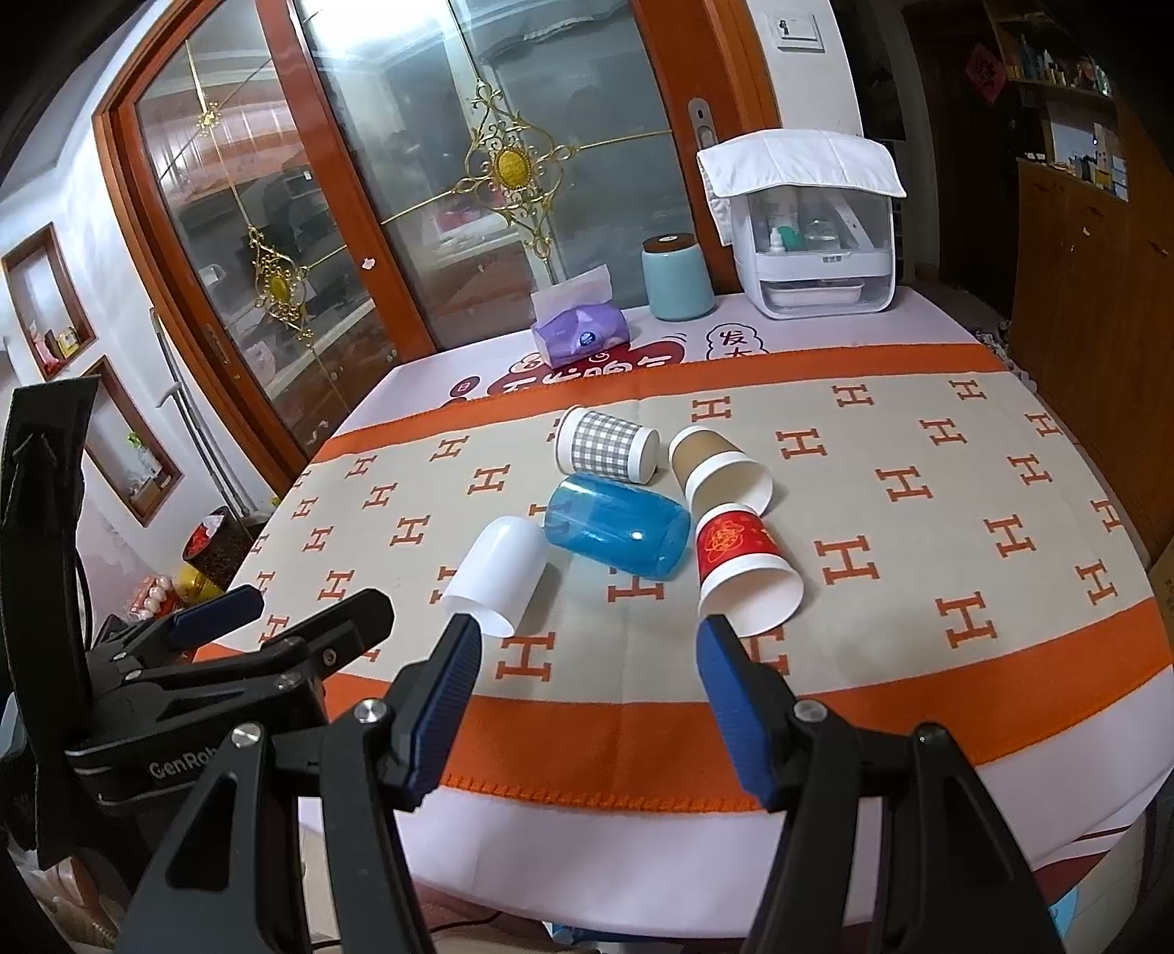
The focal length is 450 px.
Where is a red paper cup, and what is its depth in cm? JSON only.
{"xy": [739, 588], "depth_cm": 28.9}
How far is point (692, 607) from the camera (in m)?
0.327
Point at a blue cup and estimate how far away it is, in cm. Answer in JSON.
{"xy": [625, 528], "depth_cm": 33.5}
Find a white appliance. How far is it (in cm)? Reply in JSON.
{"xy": [800, 203], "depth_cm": 49.2}
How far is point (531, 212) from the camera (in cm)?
71.1
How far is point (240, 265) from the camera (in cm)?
90.2
